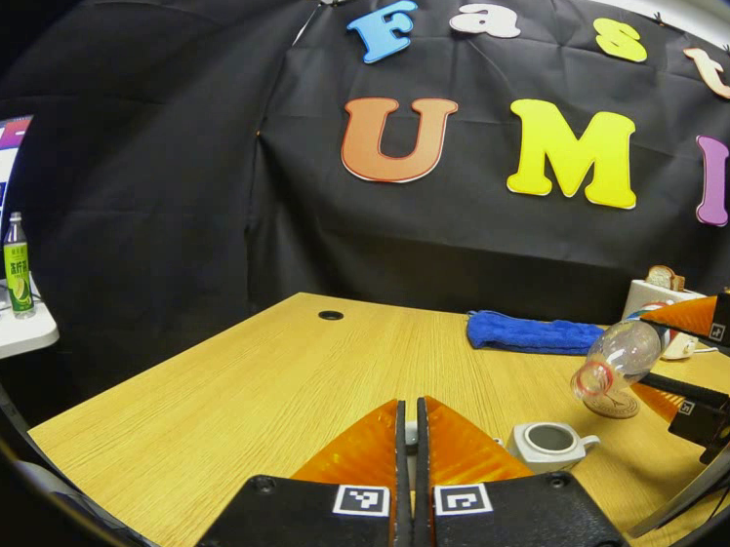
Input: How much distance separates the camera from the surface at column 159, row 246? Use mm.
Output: Roughly 653 millimeters
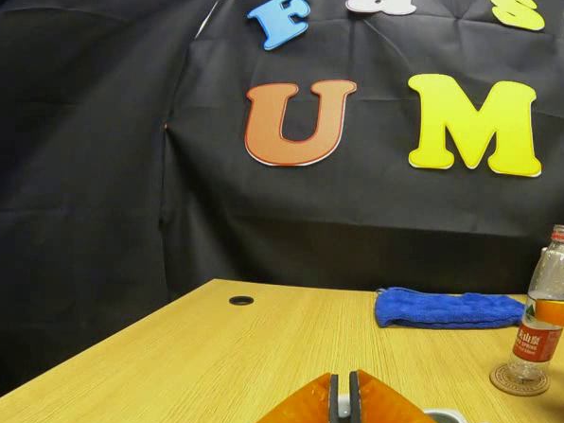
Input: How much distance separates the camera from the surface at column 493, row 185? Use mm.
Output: Roughly 592 millimeters
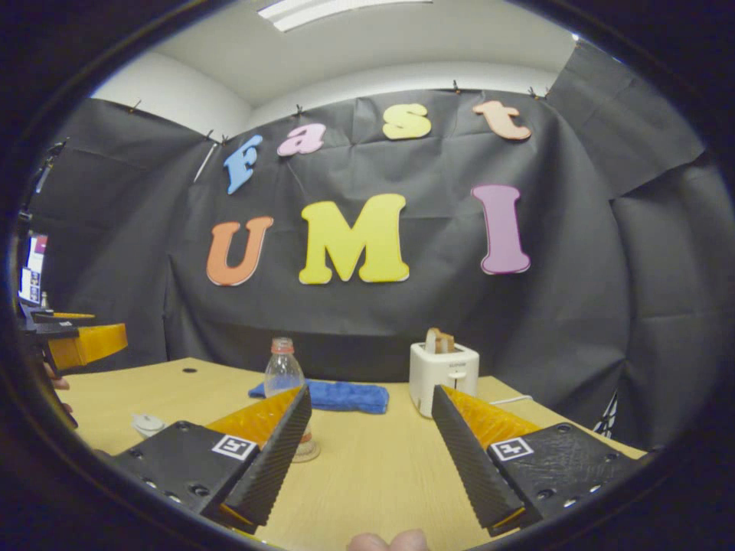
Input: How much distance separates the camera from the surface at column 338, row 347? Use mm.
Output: Roughly 733 millimeters
